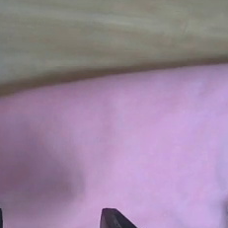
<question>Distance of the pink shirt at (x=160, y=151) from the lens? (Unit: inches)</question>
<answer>about 7.8in</answer>
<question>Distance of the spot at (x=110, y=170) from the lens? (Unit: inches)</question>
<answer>about 6.9in</answer>
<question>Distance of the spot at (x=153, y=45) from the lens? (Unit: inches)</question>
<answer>about 7.5in</answer>
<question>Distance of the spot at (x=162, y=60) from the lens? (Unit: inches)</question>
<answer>about 7.8in</answer>
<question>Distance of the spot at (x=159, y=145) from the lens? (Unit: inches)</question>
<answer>about 7.7in</answer>
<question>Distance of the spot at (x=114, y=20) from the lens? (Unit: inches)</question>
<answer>about 6.7in</answer>
